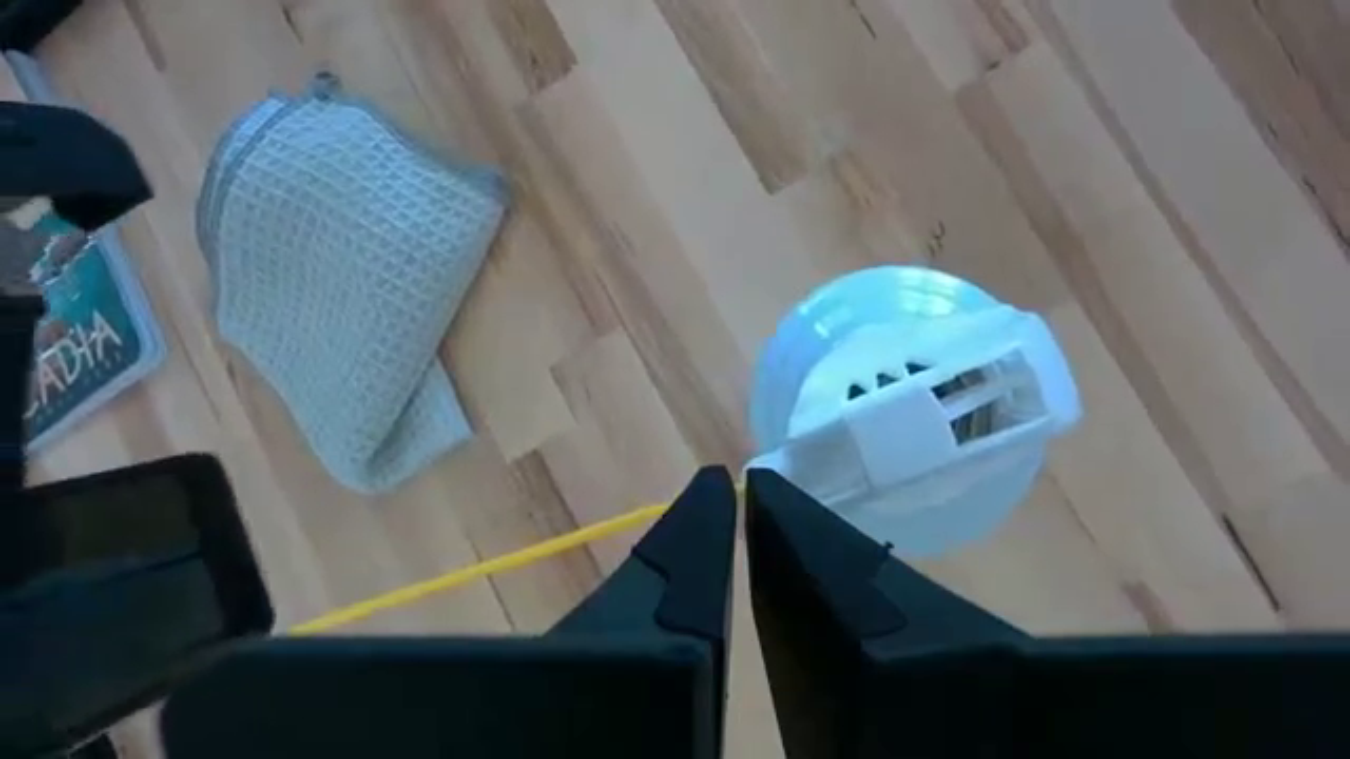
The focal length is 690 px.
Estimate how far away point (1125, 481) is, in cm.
28.3
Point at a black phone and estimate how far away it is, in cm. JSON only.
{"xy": [133, 591], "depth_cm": 21.1}
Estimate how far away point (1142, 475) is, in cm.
28.2
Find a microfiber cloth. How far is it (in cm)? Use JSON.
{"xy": [349, 222], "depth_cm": 31.0}
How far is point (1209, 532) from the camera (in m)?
0.277
